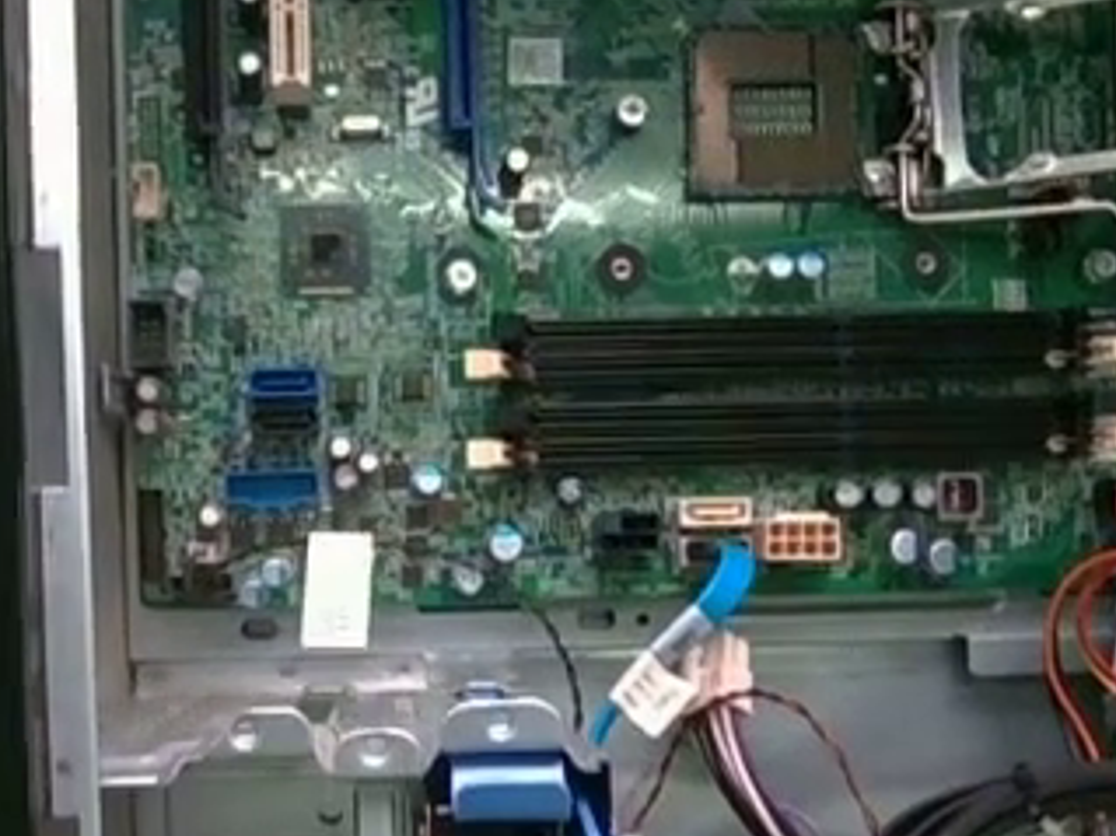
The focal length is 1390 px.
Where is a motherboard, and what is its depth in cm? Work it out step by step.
Pixel: (547, 278)
Edge pixels: (124, 171), (1075, 171)
Size in the image = 1075 - 124 = 951 px
Physical size: about 22.4 cm
Depth = focal length * physical size / size in the image = 1390 * 22.4 / 951 = 32.7 cm
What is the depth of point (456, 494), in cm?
33.5
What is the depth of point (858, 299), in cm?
33.7
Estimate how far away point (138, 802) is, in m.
0.35
